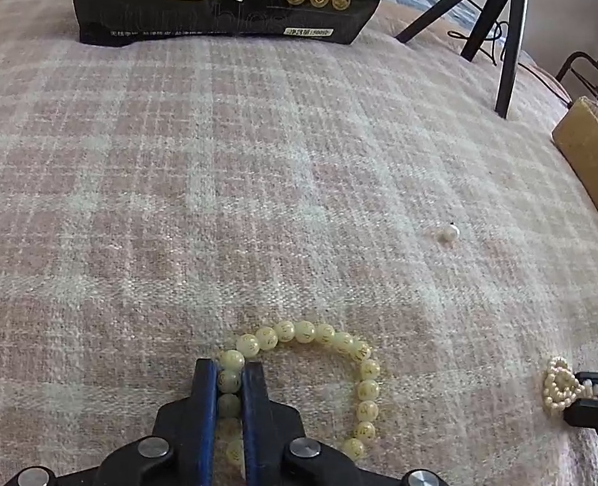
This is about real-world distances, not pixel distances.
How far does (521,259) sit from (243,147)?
17.2cm

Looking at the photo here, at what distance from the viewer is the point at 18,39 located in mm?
201

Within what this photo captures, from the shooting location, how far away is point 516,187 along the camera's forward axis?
255 millimetres

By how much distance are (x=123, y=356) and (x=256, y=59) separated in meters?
0.21

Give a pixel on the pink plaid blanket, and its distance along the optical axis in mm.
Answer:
(37,231), 124 mm

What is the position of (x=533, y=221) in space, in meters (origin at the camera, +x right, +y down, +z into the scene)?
(0.167, -0.018, 0.236)

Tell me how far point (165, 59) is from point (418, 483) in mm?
251

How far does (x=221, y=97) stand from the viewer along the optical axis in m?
0.20

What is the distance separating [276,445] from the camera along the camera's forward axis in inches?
3.12

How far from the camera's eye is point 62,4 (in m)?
0.25

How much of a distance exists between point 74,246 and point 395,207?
0.15 metres

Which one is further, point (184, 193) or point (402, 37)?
point (402, 37)

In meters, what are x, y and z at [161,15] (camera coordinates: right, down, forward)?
(-0.086, -0.161, 0.221)

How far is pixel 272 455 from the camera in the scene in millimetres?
76

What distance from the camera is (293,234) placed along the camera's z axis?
0.527 feet

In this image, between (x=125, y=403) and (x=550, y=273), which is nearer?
(x=125, y=403)

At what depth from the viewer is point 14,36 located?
0.664 feet

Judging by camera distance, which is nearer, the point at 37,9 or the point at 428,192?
the point at 428,192
